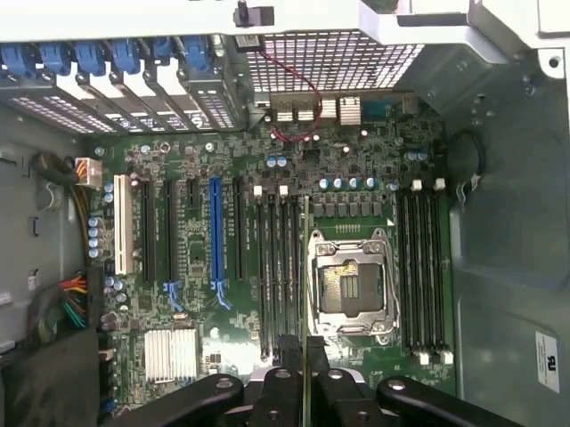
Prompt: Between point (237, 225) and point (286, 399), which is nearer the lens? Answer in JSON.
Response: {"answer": "point (286, 399)"}

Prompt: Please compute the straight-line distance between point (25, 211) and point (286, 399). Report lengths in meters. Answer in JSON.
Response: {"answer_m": 0.25}

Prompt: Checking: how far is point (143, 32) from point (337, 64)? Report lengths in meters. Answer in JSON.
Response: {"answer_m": 0.12}

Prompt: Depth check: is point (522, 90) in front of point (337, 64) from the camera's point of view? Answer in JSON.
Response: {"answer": true}

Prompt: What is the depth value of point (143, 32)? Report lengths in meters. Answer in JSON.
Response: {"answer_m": 0.17}

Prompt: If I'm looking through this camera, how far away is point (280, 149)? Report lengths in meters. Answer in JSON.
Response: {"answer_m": 0.32}

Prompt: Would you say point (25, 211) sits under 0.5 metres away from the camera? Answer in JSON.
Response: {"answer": true}

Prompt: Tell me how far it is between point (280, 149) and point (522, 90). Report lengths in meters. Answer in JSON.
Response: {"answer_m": 0.18}

